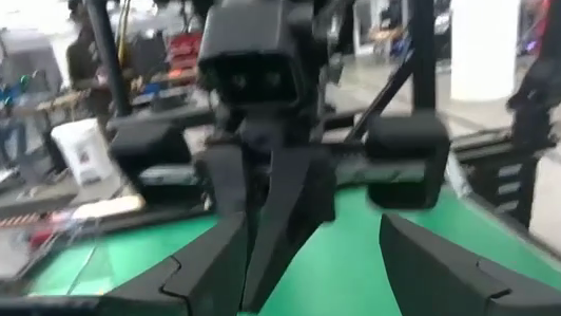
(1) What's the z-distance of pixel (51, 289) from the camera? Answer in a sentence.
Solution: In this image, the depth of pixel (51, 289) is roughly 0.508 m.
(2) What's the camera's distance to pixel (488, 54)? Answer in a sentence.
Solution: The z-distance from the camera to pixel (488, 54) is 3.594 m.
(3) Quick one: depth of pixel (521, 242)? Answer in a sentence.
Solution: From the lens, pixel (521, 242) is about 0.437 m away.
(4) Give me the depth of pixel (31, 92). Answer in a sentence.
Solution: From the viewpoint of this photo, pixel (31, 92) is 4.494 m away.
